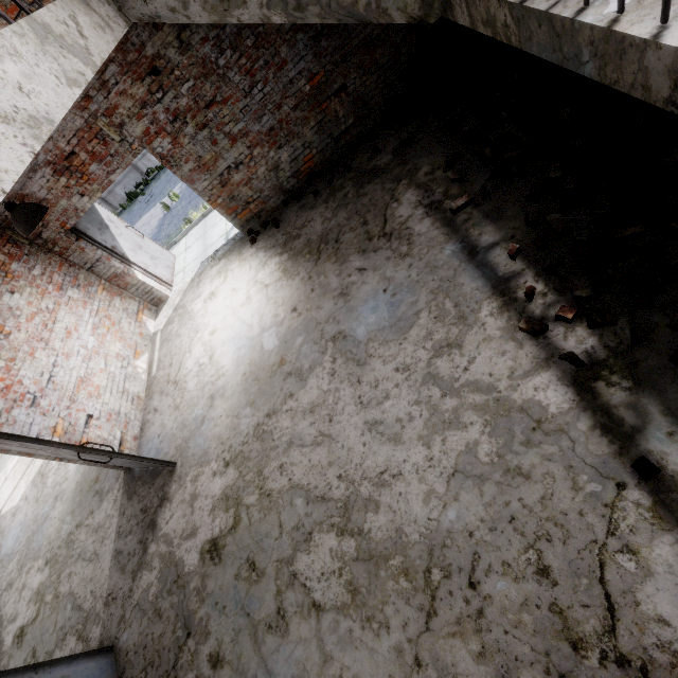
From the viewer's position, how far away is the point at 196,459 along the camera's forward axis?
4953 mm

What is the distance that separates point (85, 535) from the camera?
18.6 ft

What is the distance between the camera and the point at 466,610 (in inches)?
100.0

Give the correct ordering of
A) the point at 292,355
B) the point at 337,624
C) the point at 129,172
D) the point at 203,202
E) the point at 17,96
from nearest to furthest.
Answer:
the point at 17,96
the point at 337,624
the point at 292,355
the point at 203,202
the point at 129,172

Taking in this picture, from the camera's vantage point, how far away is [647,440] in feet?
7.85

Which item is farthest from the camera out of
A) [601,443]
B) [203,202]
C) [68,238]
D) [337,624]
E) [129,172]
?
[129,172]

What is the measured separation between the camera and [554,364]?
292 cm

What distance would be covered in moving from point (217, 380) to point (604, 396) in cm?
494

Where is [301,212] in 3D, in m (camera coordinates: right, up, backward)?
(-0.70, 2.35, -6.30)

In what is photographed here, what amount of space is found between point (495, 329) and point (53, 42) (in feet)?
12.1

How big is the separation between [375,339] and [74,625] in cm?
595

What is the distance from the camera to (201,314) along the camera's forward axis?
6730 mm

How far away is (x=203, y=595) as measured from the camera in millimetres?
3875

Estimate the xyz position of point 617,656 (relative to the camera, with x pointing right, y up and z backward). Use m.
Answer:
(1.69, -1.92, -2.06)

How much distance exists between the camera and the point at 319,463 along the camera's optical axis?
3783mm

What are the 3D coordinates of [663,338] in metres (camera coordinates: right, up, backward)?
(2.48, 0.00, -2.59)

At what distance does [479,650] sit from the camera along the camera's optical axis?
7.89 feet

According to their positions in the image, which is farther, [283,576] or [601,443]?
[283,576]

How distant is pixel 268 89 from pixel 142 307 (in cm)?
522

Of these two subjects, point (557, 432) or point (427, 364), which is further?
point (427, 364)

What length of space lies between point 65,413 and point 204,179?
4.54 m

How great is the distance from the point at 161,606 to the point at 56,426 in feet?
9.83

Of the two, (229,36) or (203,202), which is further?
(203,202)
